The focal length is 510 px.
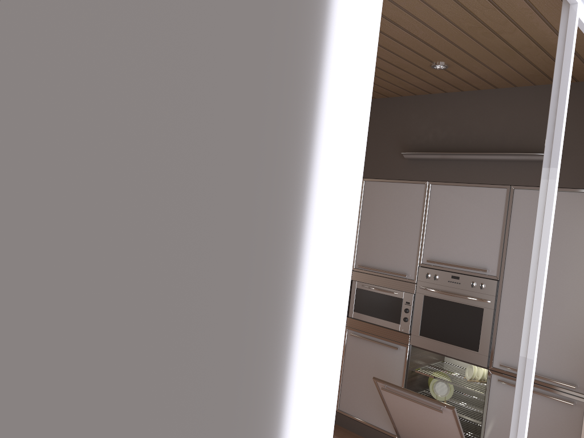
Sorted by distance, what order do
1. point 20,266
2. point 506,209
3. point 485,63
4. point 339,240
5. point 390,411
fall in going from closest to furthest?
point 20,266 < point 339,240 < point 485,63 < point 506,209 < point 390,411

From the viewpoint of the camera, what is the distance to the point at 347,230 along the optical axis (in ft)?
2.76

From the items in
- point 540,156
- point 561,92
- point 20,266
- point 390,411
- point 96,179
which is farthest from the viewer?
point 390,411

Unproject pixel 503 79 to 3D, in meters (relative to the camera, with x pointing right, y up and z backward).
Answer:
(1.34, 0.89, -3.21)

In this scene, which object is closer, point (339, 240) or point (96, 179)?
point (96, 179)

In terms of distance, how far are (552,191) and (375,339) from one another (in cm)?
260

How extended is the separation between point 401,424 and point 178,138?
3.56 metres

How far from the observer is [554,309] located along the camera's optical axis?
10.2 feet

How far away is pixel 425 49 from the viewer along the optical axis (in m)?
2.81

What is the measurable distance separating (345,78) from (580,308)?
289 centimetres

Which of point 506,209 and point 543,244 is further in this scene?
point 506,209

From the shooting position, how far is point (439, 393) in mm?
3798

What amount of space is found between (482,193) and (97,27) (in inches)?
131

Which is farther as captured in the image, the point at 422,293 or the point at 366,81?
the point at 422,293

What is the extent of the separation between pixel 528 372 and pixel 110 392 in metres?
1.48

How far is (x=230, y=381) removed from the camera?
65cm

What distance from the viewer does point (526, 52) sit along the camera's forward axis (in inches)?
106

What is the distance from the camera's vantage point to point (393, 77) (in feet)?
11.3

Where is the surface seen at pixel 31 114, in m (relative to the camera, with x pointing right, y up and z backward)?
(-0.23, 0.09, -0.45)

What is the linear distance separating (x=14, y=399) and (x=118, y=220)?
0.19 metres

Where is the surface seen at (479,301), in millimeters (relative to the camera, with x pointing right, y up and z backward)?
(1269, -562, -3425)

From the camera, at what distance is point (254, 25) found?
2.03ft

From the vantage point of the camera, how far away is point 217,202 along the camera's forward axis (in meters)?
0.60
